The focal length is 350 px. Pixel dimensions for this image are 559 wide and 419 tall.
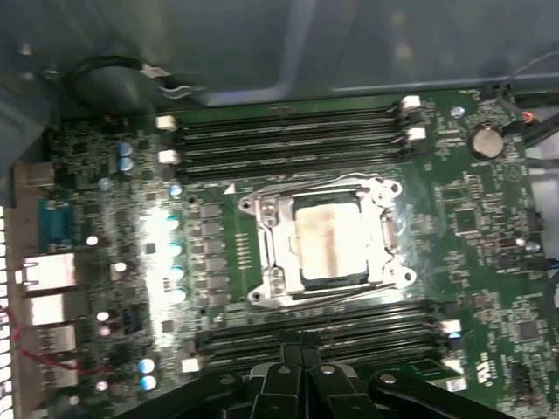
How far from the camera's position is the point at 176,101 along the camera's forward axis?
8.28 inches

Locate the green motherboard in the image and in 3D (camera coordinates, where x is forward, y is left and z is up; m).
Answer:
(489, 288), at (0.222, -0.136, -0.049)

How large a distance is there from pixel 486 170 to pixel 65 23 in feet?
0.813

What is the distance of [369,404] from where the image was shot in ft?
0.293

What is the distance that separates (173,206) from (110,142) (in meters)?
0.056

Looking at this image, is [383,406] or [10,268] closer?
[383,406]

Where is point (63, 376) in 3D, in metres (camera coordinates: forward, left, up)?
(0.181, 0.115, -0.087)

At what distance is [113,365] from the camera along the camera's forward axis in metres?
0.185

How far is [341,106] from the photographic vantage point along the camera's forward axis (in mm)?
225

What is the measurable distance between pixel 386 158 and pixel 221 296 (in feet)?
0.443

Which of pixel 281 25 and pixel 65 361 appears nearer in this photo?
pixel 281 25

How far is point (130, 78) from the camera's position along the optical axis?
17.6 cm

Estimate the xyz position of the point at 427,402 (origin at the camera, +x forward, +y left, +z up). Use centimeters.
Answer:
(9.7, -4.2, -5.3)

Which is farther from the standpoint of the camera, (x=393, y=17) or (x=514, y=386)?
(x=514, y=386)

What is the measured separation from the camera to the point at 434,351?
0.672ft

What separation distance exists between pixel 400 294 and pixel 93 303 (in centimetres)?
18.6

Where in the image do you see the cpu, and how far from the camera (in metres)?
[331,240], 0.209 metres

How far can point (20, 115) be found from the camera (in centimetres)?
14.6

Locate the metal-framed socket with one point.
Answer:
(263,252)

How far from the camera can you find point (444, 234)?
0.732 ft
